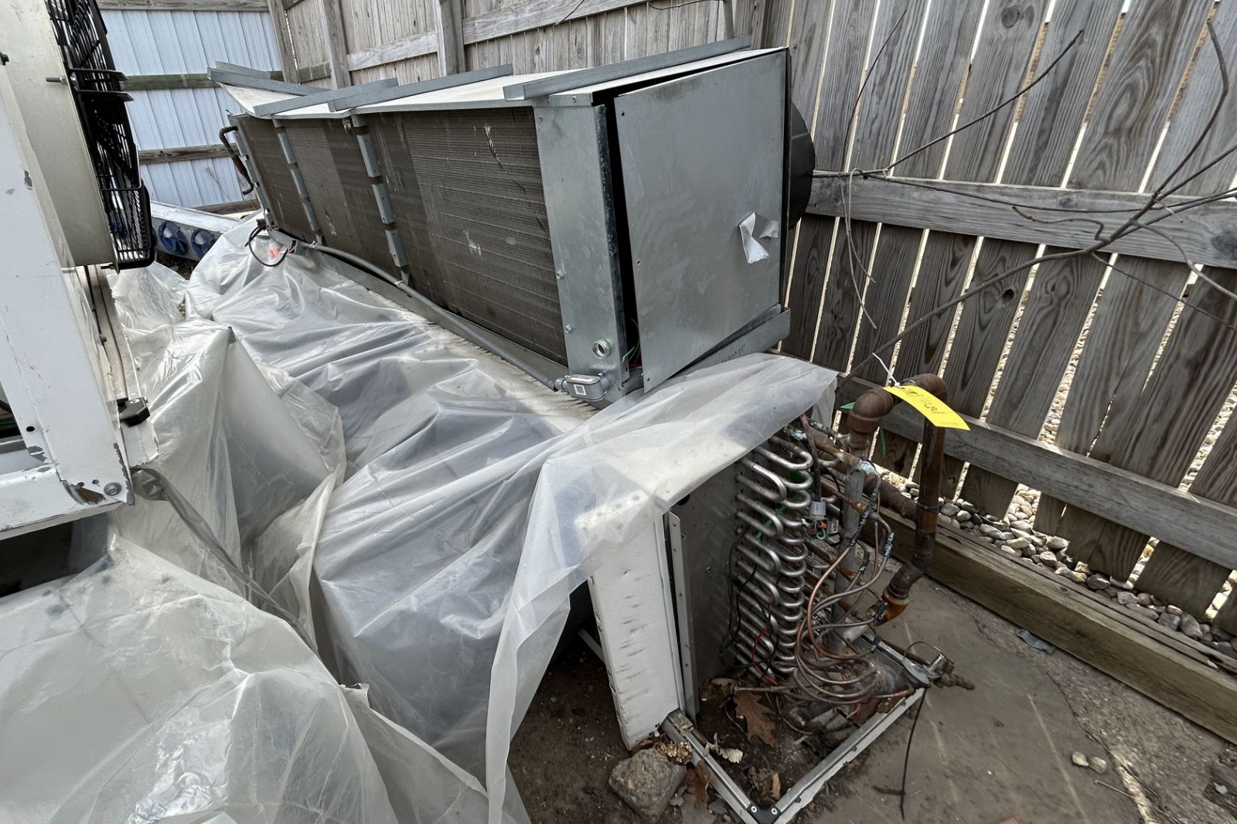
> For this image, determine the depth of the black fan grille.
109.7 cm
> the depth at the metal base pan?
118.1 cm
> So how far away from us is the rusted metal pipe at (921, 509) in this picture?
125.2 cm
> Ranking point (1126, 137) and point (150, 784) by distance from the camera, which comes out farther?
point (1126, 137)
> In terms of distance to the camera, which is greater: point (1146, 308) or point (304, 720)?
point (1146, 308)
